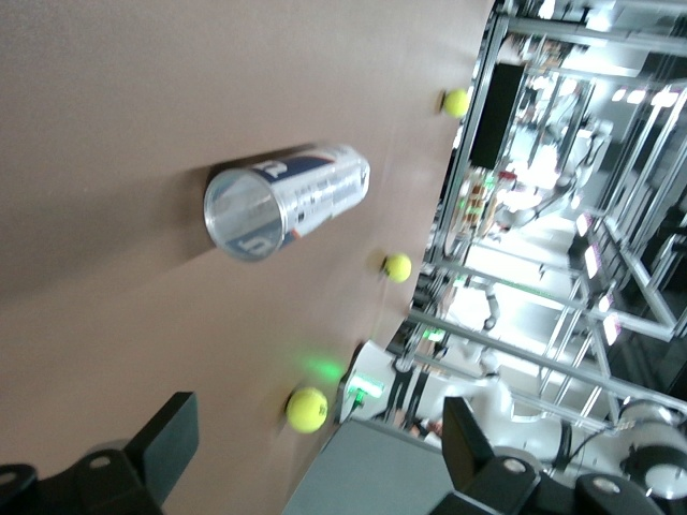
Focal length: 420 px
- What's the grasp width for the can, in inches?
= 2.9
